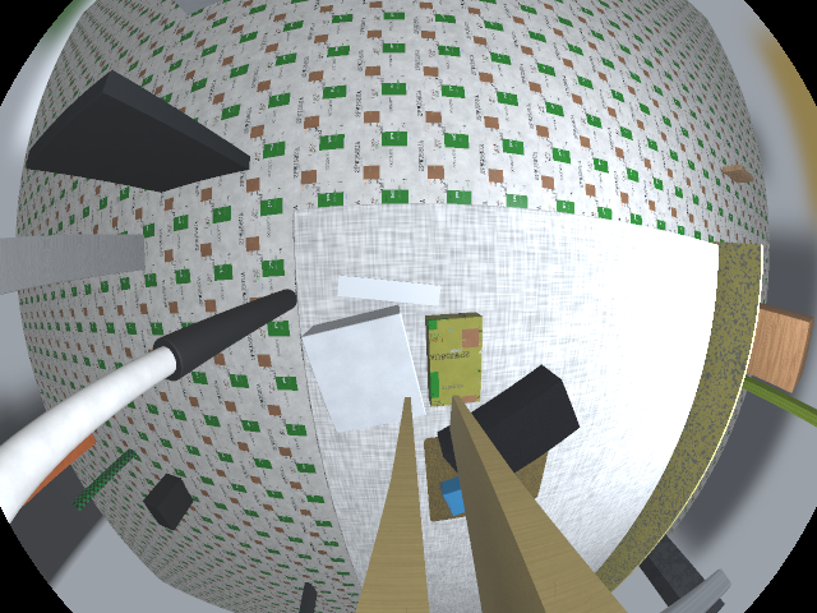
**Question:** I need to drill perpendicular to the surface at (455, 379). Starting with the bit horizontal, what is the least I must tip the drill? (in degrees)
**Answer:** Roughly 90°.

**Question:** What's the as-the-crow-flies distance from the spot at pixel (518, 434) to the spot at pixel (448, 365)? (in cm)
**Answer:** Roughly 17.0 cm.

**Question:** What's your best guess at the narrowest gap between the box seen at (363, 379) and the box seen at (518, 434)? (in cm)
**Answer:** Roughly 8.3 cm.

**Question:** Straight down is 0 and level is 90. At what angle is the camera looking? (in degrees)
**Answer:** Roughly 11°.

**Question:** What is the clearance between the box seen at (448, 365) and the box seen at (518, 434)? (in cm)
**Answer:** Roughly 3.2 cm.

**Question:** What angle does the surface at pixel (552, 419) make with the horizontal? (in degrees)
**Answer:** Roughly 0°.

